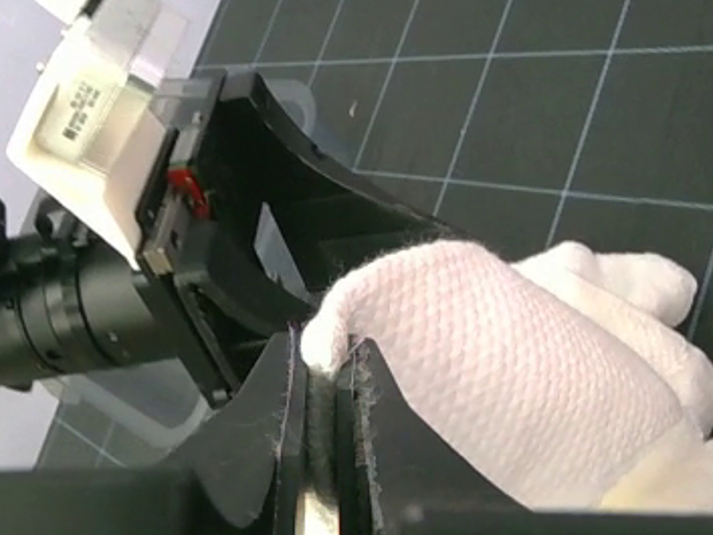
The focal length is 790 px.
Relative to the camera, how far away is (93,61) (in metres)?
0.208

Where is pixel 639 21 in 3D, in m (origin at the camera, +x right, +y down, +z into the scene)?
(0.196, -0.171, 0.548)

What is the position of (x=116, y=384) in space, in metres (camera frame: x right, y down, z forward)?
(-0.208, 0.101, 0.682)

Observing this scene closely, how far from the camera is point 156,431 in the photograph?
1.978 ft

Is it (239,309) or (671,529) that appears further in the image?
(239,309)

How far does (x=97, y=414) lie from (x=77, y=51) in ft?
2.219

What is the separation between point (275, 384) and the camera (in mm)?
111

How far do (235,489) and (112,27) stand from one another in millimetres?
173

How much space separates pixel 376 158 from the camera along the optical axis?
67.5cm

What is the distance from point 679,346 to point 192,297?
27.0cm

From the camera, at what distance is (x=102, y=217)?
0.223 metres

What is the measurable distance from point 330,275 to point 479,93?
34.4 cm

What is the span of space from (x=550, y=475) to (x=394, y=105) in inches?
20.92

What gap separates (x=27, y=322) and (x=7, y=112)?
0.673m

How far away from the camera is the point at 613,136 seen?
0.533 m

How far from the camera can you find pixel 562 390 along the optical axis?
7.28 inches

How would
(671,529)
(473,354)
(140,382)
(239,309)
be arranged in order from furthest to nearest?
(140,382), (239,309), (473,354), (671,529)

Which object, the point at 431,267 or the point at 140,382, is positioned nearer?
the point at 431,267

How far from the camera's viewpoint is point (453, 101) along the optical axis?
0.638m

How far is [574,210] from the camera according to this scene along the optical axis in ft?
1.747

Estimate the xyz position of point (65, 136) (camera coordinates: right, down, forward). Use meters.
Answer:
(-0.081, -0.037, 0.217)

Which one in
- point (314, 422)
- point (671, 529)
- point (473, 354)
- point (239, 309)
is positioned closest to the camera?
point (671, 529)

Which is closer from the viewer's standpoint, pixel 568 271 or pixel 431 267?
pixel 431 267
